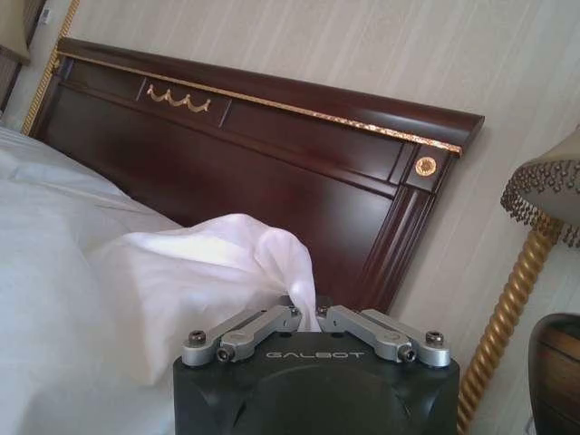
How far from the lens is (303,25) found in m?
1.108

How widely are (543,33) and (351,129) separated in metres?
0.458

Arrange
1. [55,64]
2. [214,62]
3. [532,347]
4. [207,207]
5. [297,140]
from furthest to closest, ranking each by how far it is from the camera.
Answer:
[55,64]
[214,62]
[207,207]
[297,140]
[532,347]

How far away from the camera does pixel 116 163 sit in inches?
55.04

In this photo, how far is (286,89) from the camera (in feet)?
3.354

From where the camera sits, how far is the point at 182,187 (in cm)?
119.6

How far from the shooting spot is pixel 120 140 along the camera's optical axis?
4.629 ft

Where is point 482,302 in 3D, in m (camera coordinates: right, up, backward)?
(0.417, -0.175, -0.749)

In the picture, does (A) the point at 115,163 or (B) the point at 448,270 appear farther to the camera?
(A) the point at 115,163

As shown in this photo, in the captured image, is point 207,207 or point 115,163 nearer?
point 207,207

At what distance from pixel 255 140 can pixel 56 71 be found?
1302 millimetres

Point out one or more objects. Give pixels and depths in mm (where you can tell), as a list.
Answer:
- dark headboard [272, 154]: 1036 mm
- white duvet [227, 254]

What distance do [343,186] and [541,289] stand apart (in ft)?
1.555

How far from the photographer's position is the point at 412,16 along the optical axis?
3.063 feet

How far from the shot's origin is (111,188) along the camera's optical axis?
1.256 metres

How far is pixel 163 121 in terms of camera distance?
1.296m

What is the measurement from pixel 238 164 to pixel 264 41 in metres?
0.439

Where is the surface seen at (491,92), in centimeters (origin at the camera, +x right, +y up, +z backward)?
(47.2, 29.3, -80.8)
